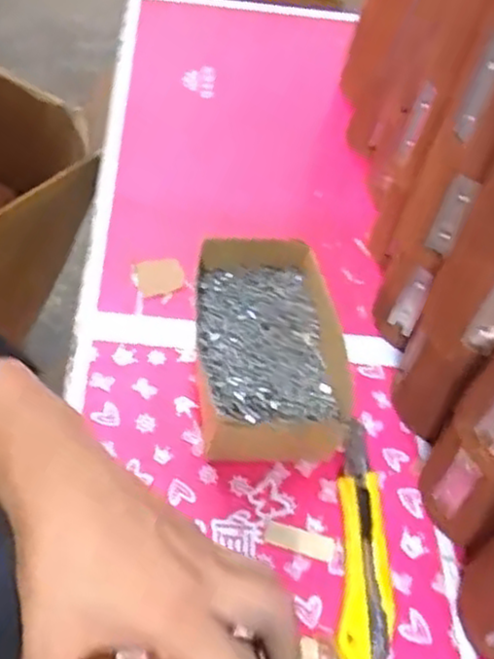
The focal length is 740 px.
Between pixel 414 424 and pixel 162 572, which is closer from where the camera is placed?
pixel 162 572

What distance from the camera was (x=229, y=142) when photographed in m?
1.164

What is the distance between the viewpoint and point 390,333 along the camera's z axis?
25.47 inches

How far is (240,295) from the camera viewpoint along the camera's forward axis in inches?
24.75

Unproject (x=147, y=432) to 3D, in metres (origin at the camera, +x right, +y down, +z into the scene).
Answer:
(-0.076, 0.077, 0.566)

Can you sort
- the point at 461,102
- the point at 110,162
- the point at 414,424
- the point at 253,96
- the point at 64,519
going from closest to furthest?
the point at 64,519
the point at 461,102
the point at 414,424
the point at 110,162
the point at 253,96

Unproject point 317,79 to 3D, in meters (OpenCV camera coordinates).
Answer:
(0.099, -0.349, 1.002)

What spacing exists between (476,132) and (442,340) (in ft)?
0.466

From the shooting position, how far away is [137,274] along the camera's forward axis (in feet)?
2.099

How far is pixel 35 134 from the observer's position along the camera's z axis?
0.965m

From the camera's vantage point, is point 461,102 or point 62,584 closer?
point 62,584

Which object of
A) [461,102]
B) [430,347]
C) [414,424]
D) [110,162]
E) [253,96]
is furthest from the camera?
[253,96]

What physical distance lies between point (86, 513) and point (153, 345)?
260 millimetres

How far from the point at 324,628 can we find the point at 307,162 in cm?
70.9

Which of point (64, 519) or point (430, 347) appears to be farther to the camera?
point (430, 347)

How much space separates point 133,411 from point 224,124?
2.297 ft

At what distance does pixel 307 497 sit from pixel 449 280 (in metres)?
0.190

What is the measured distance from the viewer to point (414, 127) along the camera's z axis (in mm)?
598

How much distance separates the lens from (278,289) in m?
0.630

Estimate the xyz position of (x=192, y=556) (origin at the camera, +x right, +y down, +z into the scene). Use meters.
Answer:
(-0.028, 0.112, 0.386)

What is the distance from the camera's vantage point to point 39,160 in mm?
972

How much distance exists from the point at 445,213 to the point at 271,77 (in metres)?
0.607

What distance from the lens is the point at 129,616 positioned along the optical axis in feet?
1.183
